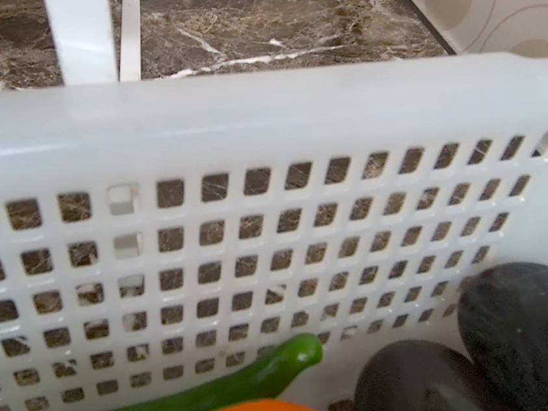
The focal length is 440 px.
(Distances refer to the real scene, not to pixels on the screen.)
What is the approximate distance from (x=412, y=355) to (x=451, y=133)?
0.07 metres

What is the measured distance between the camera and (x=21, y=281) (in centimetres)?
9.5

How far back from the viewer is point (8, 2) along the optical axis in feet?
0.84

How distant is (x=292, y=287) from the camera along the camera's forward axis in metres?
0.13

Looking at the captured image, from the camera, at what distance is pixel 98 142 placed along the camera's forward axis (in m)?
0.08

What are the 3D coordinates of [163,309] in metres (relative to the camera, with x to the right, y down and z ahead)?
(-0.032, 0.027, 0.123)

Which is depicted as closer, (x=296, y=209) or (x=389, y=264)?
(x=296, y=209)

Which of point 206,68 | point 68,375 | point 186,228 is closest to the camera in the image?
point 186,228

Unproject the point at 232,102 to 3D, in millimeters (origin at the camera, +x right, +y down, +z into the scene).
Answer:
(-9, -21, 93)

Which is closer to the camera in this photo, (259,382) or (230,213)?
(230,213)

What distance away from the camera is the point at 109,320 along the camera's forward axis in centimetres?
11.4

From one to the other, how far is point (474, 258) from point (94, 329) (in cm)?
12.4

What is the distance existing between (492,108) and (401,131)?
1.00 inches

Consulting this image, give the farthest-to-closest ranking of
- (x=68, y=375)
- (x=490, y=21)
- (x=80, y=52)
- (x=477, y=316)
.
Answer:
(x=490, y=21) > (x=477, y=316) > (x=68, y=375) > (x=80, y=52)

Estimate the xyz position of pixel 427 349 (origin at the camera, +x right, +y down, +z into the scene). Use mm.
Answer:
(45, 41, 147)

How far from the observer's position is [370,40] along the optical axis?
1.007ft

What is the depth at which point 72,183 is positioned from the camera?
0.08 meters

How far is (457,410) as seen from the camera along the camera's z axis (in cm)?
9.3

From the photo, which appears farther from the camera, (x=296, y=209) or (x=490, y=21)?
(x=490, y=21)

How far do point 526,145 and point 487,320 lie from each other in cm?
5.2

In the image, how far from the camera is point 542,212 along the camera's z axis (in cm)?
15.1

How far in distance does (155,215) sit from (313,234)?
0.04 meters

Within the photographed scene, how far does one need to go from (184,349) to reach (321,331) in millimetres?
47
